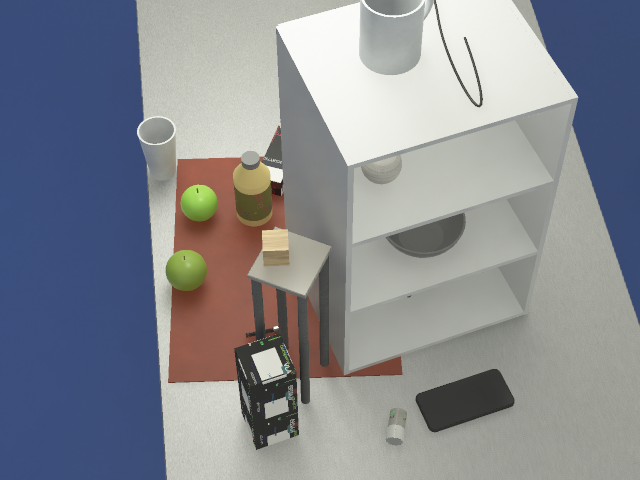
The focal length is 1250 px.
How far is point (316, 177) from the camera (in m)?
1.716
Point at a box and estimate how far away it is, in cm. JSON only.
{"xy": [267, 390], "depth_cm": 174.1}
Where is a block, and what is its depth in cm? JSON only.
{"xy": [275, 247], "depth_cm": 167.0}
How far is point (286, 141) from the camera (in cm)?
183.3
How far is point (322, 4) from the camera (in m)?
2.440
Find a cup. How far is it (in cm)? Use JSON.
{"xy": [159, 146], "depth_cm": 209.2}
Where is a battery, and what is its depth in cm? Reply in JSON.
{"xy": [396, 426], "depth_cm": 186.0}
